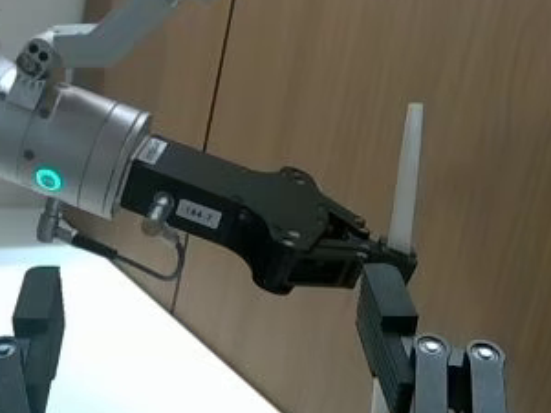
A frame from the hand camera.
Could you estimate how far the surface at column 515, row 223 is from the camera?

50.5 centimetres

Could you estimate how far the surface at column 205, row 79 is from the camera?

76.8 centimetres

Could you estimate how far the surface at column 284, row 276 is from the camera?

33.0 centimetres

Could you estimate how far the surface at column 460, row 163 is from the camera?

53.6 centimetres

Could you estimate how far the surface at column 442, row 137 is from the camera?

54.6 centimetres

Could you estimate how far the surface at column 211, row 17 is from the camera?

75.6 centimetres

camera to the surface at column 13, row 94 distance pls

32.8 centimetres

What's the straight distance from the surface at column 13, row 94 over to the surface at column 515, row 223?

33.8 centimetres

